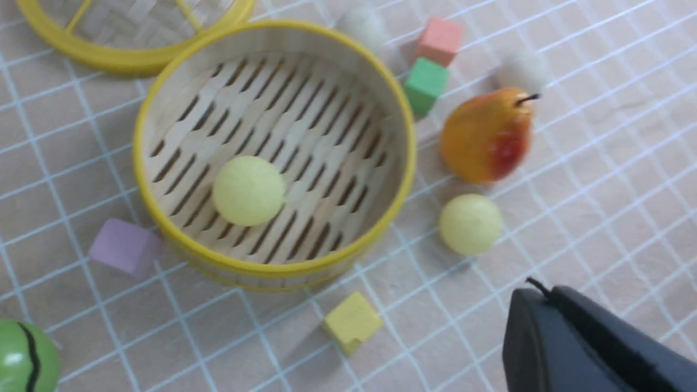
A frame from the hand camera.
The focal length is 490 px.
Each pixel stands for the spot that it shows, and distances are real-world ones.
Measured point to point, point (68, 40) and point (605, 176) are 53cm apart.
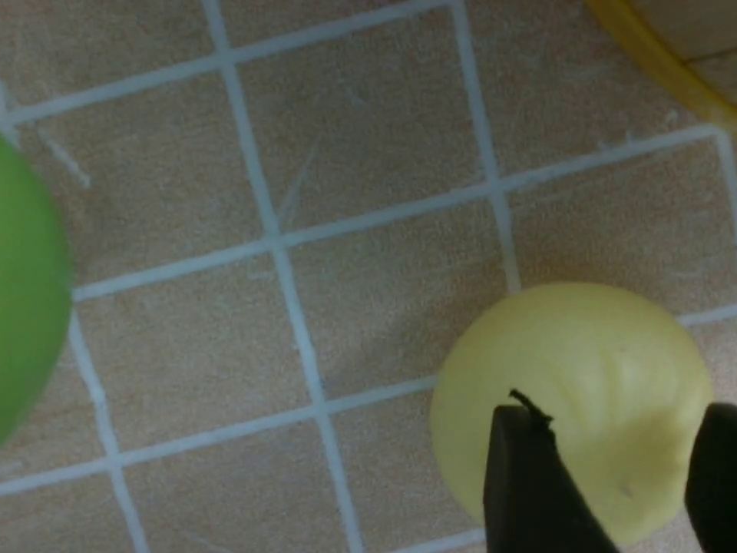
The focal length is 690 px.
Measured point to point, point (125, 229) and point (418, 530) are 10cm apart.
